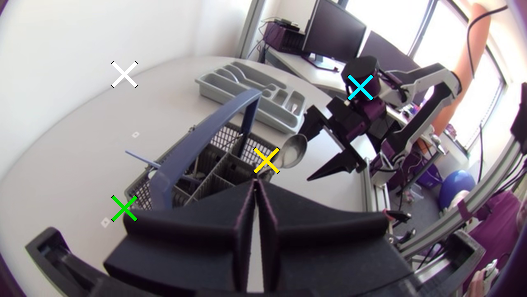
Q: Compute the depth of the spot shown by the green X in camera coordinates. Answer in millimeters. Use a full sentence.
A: In camera coordinates, the spot shown by the green X has a depth of 263 millimetres.
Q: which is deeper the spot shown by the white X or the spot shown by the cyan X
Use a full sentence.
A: Between the spot shown by the cyan X and the spot shown by the white X, the one that lies farther from the camera is the spot shown by the white X.
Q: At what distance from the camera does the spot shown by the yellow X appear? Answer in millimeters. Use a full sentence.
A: The camera depth at the spot shown by the yellow X is 353 millimetres.
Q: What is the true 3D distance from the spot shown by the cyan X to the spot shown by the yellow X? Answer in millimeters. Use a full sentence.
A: The distance separating the spot shown by the cyan X and the spot shown by the yellow X is roughly 217 millimetres.
